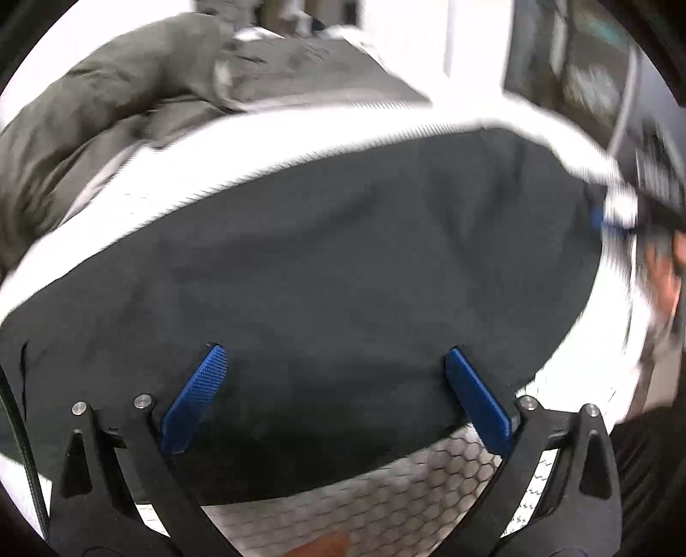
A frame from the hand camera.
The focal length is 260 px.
ok so the spot at pixel (x=334, y=119) and the spot at pixel (x=307, y=485), which one is further away from the camera in this shot
Answer:
the spot at pixel (x=334, y=119)
Find the distance between the spot at pixel (x=255, y=277) and the camera.
Answer:
~19.3 cm
The spot at pixel (x=510, y=354) is how far from the camera?
Answer:
~14.3 cm
Determine the distance from the spot at pixel (x=204, y=76) to the spot at pixel (x=334, y=119).
Answer:
~37.6 cm
What is the Euclidean distance between the spot at pixel (x=307, y=485) and the spot at pixel (x=255, y=277)?
Answer:
~14.9 cm
How far away does the spot at pixel (x=389, y=112) sit from the point where this was shot?
Answer:
~45.1 cm
